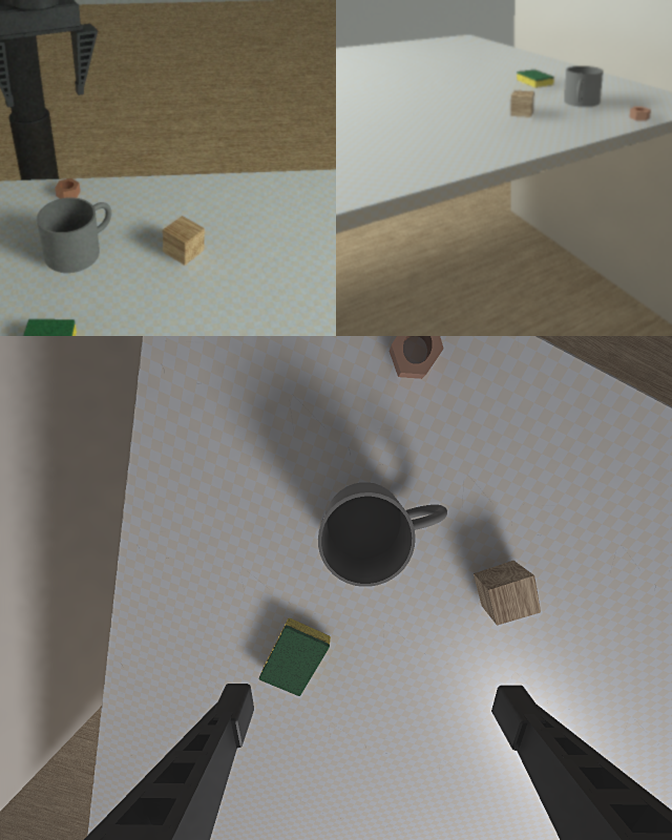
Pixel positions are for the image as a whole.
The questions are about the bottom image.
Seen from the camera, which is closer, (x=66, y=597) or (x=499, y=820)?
(x=499, y=820)

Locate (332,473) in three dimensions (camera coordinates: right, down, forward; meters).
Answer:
(-0.003, -0.120, 0.333)

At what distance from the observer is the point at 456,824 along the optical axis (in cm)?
57.3

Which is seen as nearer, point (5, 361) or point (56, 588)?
point (5, 361)

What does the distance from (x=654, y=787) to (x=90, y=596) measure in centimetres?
116.8

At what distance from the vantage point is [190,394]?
12.18 inches

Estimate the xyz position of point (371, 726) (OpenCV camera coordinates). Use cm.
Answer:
(5.4, 21.3, 48.3)

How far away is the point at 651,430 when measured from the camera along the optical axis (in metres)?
0.302

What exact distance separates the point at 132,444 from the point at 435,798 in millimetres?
678

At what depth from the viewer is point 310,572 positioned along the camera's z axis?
38.2 centimetres

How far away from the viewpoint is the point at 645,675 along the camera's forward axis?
1.373ft

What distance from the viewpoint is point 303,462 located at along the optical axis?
0.330 metres

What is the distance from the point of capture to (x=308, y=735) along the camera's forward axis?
498mm

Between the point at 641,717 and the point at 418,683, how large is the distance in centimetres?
32.2

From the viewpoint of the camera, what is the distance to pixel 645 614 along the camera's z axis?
1.253 ft

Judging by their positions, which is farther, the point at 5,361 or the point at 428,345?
the point at 5,361

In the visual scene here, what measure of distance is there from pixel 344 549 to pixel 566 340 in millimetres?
1202
